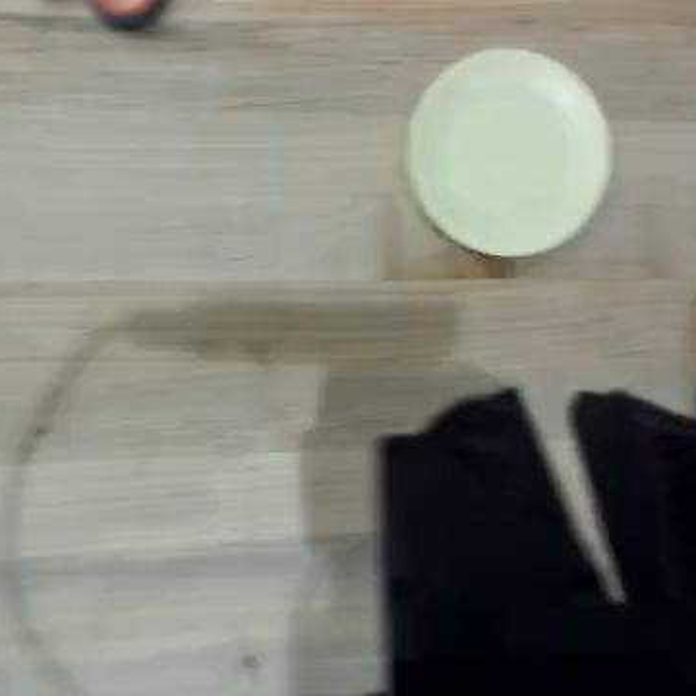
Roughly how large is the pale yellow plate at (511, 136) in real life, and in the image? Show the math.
True size ~ 11.5 cm
Edges: (508, 49), (508, 256)
Size in the image = 256 - 49 = 207 px
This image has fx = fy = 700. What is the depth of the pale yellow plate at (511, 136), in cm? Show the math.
Depth = focal length * true size / size in the image = 700 * 11.5 / 207 = 38.9 cm
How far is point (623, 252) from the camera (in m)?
0.41
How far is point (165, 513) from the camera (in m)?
0.37
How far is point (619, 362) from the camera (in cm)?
40.5
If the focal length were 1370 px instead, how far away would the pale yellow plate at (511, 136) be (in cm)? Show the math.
Depth = focal length * true size / size in the image = 1370 * 11.5 / 207 = 76.1 cm
